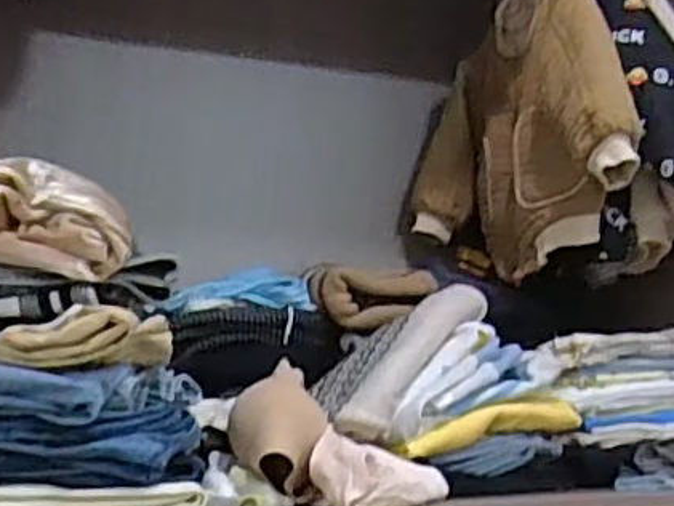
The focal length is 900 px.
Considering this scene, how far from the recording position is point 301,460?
810 millimetres

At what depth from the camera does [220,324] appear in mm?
1106

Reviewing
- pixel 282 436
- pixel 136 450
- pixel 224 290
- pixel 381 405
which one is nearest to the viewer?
pixel 136 450

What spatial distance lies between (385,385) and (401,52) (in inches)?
29.81

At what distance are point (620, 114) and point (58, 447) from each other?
0.654 m

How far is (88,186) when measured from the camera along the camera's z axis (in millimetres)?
785

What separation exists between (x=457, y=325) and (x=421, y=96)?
1.837 feet

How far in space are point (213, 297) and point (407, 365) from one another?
30.6 centimetres

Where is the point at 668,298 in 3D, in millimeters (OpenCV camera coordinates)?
(438, 60, 1162)

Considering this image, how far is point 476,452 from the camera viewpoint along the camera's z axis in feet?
3.001

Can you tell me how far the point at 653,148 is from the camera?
3.383 feet

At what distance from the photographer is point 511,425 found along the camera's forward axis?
94.3 cm

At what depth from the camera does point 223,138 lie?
57.24 inches

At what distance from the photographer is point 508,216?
1.242 meters

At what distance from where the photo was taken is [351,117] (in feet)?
4.791

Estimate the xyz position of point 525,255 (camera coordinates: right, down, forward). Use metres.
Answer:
(0.241, 0.003, 1.138)

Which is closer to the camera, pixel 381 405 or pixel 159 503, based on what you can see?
pixel 159 503

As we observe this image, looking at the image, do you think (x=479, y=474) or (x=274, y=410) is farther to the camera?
(x=479, y=474)

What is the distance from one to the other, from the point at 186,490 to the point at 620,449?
0.483 metres

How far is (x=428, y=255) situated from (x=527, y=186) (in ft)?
0.876

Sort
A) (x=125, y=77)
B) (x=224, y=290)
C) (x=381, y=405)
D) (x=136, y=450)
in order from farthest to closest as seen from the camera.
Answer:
1. (x=125, y=77)
2. (x=224, y=290)
3. (x=381, y=405)
4. (x=136, y=450)

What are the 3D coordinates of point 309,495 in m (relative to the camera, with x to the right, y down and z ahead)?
(-0.025, 0.222, 0.818)

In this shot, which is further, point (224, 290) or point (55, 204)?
point (224, 290)
